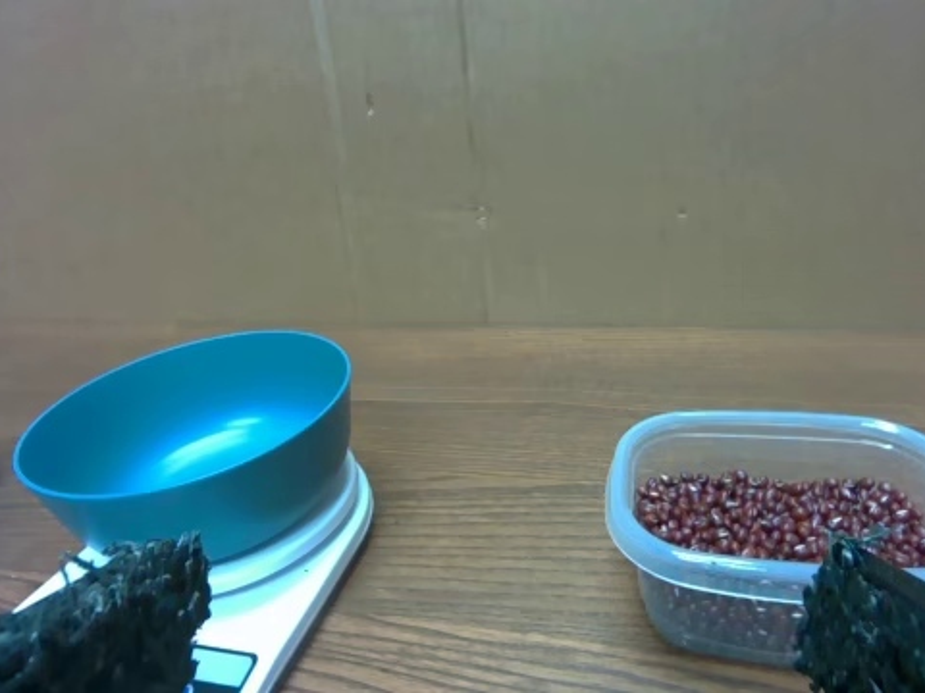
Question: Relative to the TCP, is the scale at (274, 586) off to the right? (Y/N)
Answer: N

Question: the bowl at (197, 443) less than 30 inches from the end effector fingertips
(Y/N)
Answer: Y

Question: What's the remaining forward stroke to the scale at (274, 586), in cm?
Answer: approximately 16.1 centimeters

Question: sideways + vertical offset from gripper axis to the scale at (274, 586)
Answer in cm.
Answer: left by 12.2 centimeters / down by 17.0 centimeters

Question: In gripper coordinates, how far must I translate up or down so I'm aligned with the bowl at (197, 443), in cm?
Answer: down by 15.2 centimeters

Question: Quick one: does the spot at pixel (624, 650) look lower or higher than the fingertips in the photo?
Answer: lower

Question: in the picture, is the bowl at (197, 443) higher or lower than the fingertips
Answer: higher

